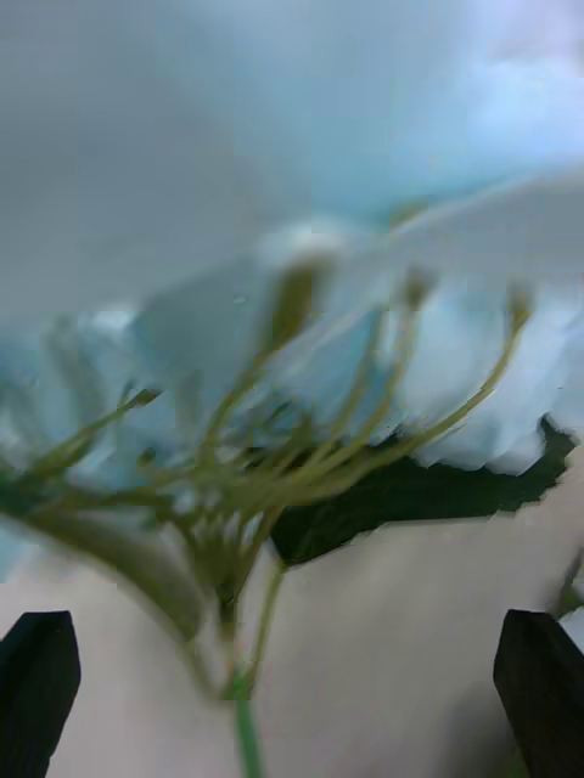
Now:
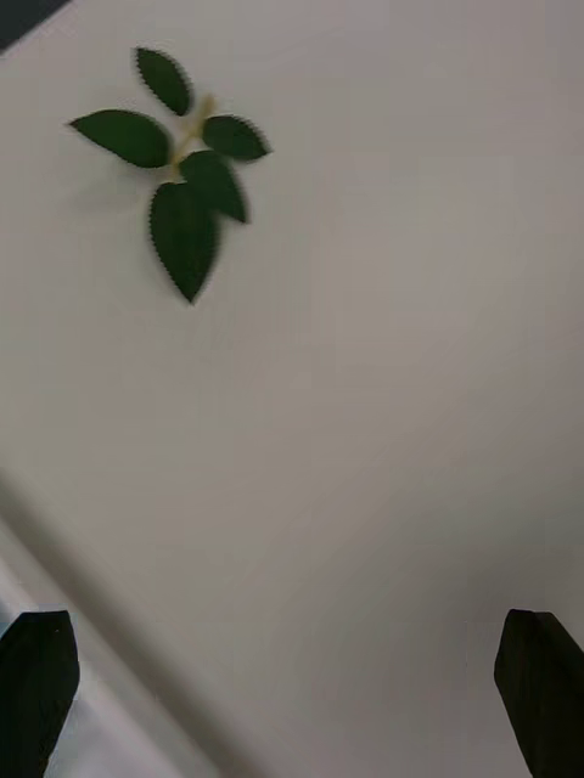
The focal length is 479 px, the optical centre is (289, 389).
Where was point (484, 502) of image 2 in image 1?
out of view
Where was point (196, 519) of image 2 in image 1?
out of view
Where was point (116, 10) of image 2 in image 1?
out of view
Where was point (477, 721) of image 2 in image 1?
out of view
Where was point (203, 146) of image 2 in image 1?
out of view
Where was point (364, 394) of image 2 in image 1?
out of view
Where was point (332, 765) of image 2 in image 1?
out of view
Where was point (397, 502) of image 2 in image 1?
out of view
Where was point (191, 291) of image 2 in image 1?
out of view
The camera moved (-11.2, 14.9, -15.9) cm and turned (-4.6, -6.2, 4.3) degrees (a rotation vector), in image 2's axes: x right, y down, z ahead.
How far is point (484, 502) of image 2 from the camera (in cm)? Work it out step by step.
Match in image 1: out of view, so can't triangulate
Depth ≈ 28.8 cm
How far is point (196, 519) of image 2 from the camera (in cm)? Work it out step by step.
Match in image 1: out of view, so can't triangulate
Depth ≈ 28.2 cm
